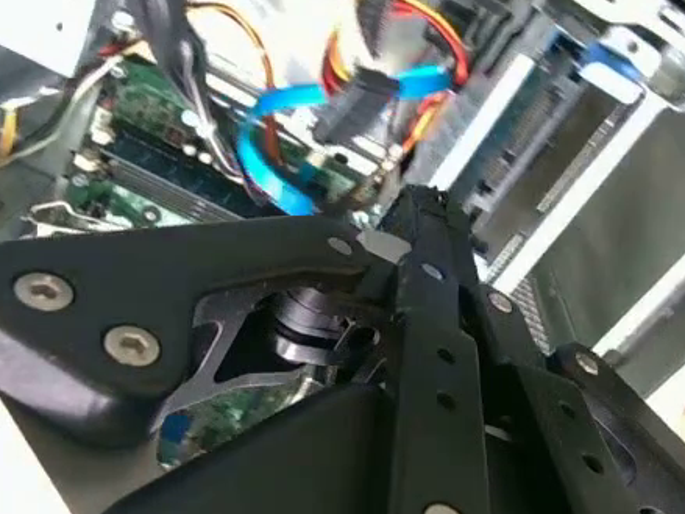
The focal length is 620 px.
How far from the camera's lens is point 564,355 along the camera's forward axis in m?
0.115

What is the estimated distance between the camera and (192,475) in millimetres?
65

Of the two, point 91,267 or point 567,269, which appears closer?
point 91,267

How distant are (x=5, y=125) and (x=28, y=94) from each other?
4.15 inches

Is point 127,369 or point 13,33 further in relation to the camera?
point 13,33

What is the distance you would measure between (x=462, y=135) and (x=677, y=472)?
132 millimetres

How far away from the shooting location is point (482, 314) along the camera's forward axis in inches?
4.66

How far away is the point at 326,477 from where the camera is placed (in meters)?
0.071

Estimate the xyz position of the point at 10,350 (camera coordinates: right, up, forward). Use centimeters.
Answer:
(-3.5, -1.0, 6.7)

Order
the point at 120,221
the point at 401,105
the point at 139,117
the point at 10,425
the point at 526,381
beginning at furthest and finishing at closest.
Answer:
the point at 120,221 > the point at 139,117 > the point at 401,105 > the point at 526,381 > the point at 10,425

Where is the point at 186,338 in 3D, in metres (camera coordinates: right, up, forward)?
(-0.019, -0.010, 0.078)

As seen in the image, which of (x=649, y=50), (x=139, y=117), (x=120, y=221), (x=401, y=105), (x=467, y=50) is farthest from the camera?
(x=120, y=221)

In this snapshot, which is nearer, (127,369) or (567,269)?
(127,369)

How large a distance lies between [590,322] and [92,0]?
22.3 centimetres

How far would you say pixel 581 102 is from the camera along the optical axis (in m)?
0.183

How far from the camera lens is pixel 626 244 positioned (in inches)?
10.38

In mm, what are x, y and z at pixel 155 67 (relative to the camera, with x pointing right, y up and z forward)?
(-98, 100, 334)

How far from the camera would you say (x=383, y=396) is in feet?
0.278

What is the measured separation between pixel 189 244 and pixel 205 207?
0.873ft

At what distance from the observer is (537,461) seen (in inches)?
3.30

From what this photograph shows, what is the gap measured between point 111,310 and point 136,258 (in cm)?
1.2

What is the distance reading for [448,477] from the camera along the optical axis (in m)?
0.069

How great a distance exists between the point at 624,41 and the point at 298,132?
160 mm
